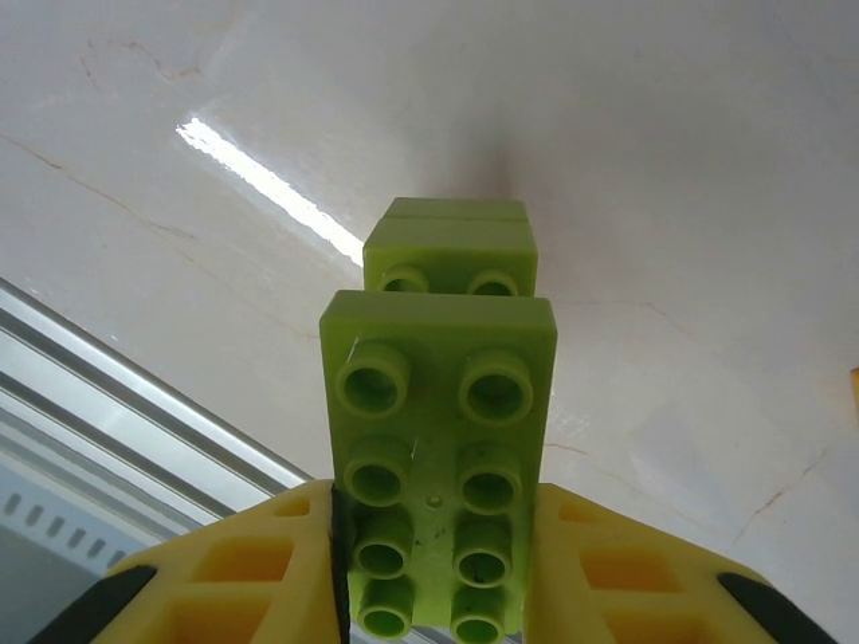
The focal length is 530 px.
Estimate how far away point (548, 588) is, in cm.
6.1
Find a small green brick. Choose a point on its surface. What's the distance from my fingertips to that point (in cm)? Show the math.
Where the fingertips would meet: pixel (434, 510), depth: about 9.4 cm
Small green brick: pixel (439, 379), depth: about 7.5 cm
Ahead = object depth - fingertip depth = 7.5 - 9.4 = -1.9 cm
Right of the fingertips: about 0.0 cm
Down from the fingertips: about -2.6 cm
Straight-line distance = sqrt(ahead^2 + right^2 + down^2) = sqrt((-1.9)^2 + 0.0^2 + (-2.6)^2) = 3.2 cm
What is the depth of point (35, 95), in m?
0.163
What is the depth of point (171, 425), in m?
0.219
